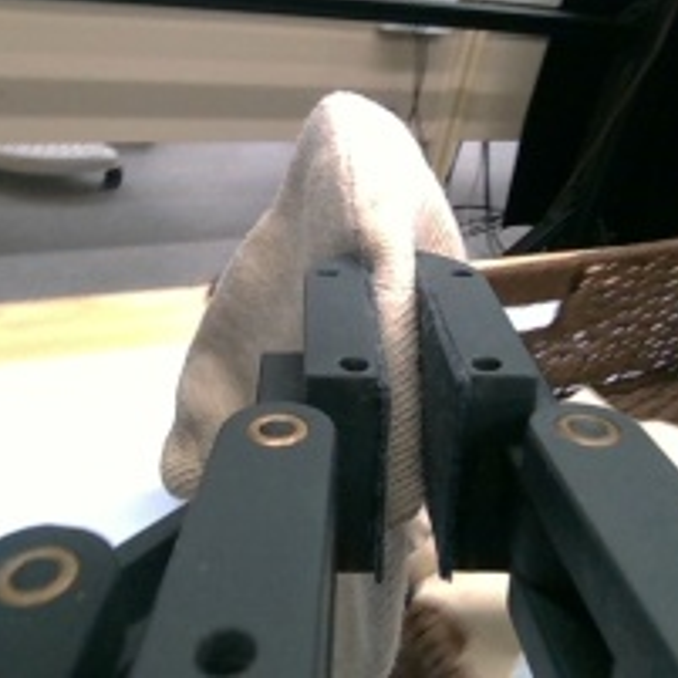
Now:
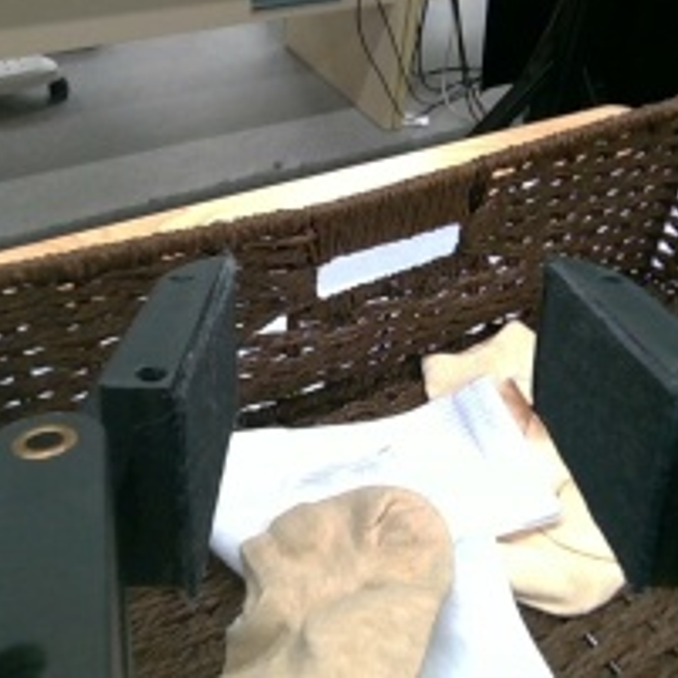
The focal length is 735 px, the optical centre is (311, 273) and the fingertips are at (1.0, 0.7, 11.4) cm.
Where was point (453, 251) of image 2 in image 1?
[550, 323]
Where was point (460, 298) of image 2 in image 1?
[552, 360]
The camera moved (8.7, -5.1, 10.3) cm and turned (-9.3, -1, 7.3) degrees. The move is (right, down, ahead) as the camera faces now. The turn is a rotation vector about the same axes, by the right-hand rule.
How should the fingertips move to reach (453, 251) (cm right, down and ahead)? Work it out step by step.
Match in image 1: (550, 323)
Lens distortion: small
Corrected for the turn = (550, 323) rotated by (9.3, 1, -7.3) degrees = (562, 172)
Parallax in x = 562 - 453 = 109 px
Pixels from centre = 562 - 311 = 251 px
Depth = (focal length * move right - pixels from centre * move ahead) / parallax = (735 * 8.7 - 251 * 10.3) / 109 = (6394.5 - 2585.3) / 109 = 3809.2 / 109 = 34.9 cm
Right of the camera = (x - centre x) * depth / focal length = (453 - 311) * 34.9 / 735 = 6.7 cm
Down from the camera = (y - centre y) * depth / focal length = (251 - 273) * 34.9 / 735 = -1.0 cm
From the fingertips = (right, down, depth) - fingertips = (6.7, -1.0, 34.9) - (1.0, 0.7, 11.4) = (5.7, -1.7, 23.5) cm
Between the fingers? no
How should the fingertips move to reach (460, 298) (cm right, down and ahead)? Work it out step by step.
Match in image 1: (552, 360)
Lens distortion: small
Corrected for the turn = (552, 360) rotated by (9.3, 1, -7.3) degrees = (567, 209)
Parallax in x = 567 - 460 = 107 px
Pixels from centre = 567 - 311 = 256 px
Depth = (focal length * move right - pixels from centre * move ahead) / parallax = (735 * 8.7 - 256 * 10.3) / 107 = (6394.5 - 2636.8) / 107 = 3757.7 / 107 = 35.1 cm
Right of the camera = (x - centre x) * depth / focal length = (460 - 311) * 35.1 / 735 = 7.1 cm
Down from the camera = (y - centre y) * depth / focal length = (298 - 273) * 35.1 / 735 = 1.2 cm
From the fingertips = (right, down, depth) - fingertips = (7.1, 1.2, 35.1) - (1.0, 0.7, 11.4) = (6.1, 0.5, 23.7) cm
Between the fingers? no
